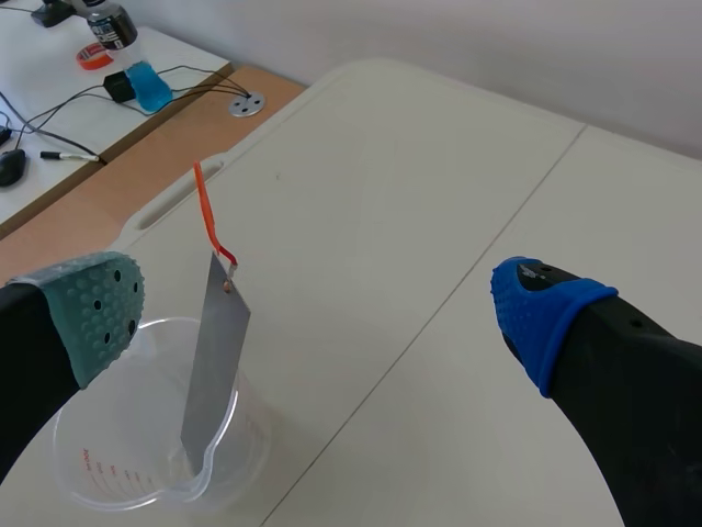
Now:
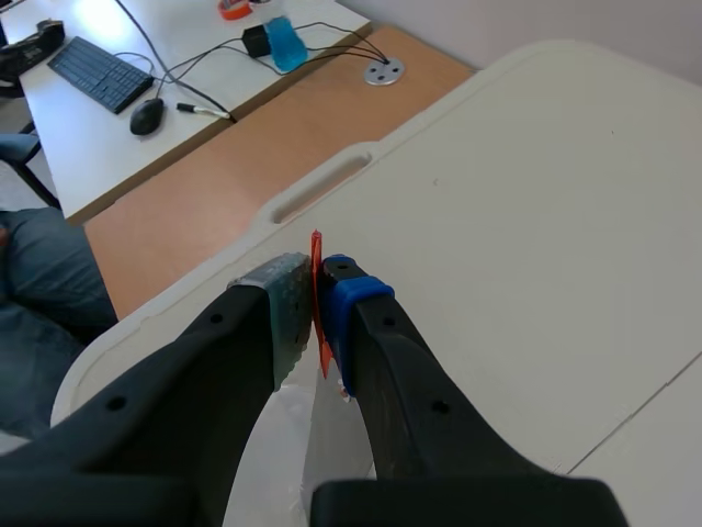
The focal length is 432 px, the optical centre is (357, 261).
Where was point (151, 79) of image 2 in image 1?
[9, 131]
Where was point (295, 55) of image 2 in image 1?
[160, 96]
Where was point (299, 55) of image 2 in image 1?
[165, 96]
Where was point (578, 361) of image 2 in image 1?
[394, 288]
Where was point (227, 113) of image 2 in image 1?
[96, 156]
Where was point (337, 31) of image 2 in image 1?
[200, 72]
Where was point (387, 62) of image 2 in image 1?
[249, 95]
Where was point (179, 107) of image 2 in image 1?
[43, 155]
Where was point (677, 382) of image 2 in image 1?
[462, 287]
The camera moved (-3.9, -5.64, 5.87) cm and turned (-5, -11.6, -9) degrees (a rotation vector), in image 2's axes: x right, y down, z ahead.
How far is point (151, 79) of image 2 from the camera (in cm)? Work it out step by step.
Same point in image 1: (9, 131)
Lens distortion: too large to triangulate
Depth by eye: about 91.8 cm
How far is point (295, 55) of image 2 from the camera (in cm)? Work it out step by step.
Same point in image 1: (160, 96)
Lens distortion: small
With the camera's turn undone = (160, 96) rotated by (5, 11.6, 9) degrees = (282, 41)
Shift in y = 41 - 55 = -14 px
Pixels from centre = 41 - 261 = -220 px
Depth = (focal length * move down - pixels from centre * move ahead) / shift = (432 * (-5.64) - (-220) * 5.87) / (-14) = (-2436.48 - (-1291.4)) / (-14) = -1145.08 / (-14) = 81.8 cm
